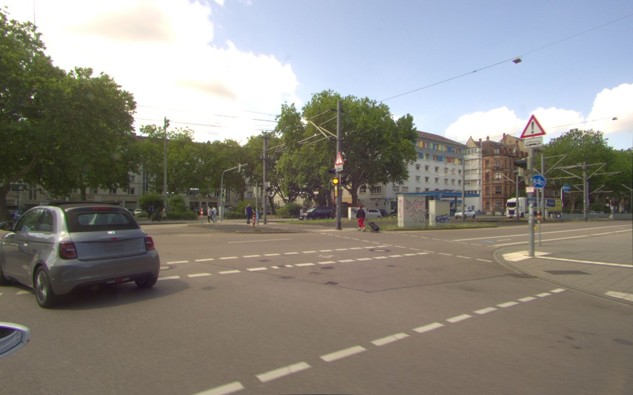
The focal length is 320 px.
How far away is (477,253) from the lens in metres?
11.6

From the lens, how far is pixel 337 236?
16094mm

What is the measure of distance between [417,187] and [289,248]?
7300 cm

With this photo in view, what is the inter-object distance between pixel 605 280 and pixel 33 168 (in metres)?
46.1

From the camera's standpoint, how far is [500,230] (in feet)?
74.3

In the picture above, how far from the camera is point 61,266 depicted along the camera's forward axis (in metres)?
4.54

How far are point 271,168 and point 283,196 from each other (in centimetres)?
837

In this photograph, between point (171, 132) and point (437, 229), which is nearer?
point (437, 229)

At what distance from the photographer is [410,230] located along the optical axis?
20314mm

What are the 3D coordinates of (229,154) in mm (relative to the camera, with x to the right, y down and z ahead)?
(-19151, -10379, 71030)

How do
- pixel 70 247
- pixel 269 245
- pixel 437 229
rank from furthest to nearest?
pixel 437 229, pixel 269 245, pixel 70 247

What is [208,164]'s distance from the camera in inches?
2911

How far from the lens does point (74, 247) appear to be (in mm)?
4665

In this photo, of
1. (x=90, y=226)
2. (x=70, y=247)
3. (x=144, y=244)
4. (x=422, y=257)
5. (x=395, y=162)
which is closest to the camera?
(x=70, y=247)

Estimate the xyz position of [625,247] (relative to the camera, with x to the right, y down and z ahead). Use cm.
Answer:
(1266, 175, 1328)

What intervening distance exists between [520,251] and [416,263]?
5480mm

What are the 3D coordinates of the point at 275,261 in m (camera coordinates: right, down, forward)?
(-1.15, 1.55, 8.99)

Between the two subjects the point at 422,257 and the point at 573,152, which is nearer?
the point at 422,257

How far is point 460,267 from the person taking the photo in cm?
887

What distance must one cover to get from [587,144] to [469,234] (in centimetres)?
8038

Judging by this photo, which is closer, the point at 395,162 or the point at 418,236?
the point at 418,236

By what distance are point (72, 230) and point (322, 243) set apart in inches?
371

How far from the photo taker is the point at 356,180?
55.4 metres
